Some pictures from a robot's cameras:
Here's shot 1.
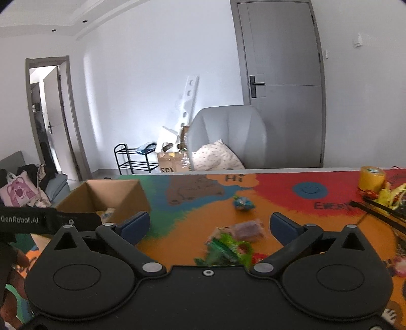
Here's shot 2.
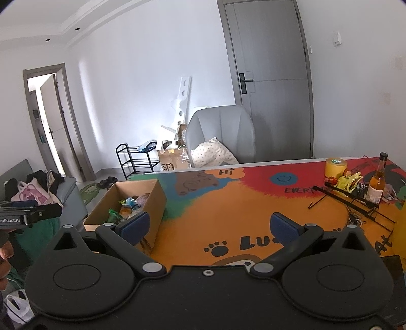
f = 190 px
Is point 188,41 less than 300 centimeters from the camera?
yep
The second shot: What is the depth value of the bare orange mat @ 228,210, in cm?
The distance from the camera to the bare orange mat @ 228,210 is 50 centimeters.
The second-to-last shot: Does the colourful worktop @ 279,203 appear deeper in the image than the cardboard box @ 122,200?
yep
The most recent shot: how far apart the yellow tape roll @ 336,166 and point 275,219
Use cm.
A string stretched from the yellow tape roll @ 336,166 to point 275,219 would measure 53 centimeters.
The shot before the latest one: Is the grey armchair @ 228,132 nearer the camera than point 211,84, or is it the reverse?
Of the grey armchair @ 228,132 and point 211,84, the lower depth value goes to the grey armchair @ 228,132.
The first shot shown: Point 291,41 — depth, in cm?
The distance from the camera to point 291,41 comes out to 147 centimeters.
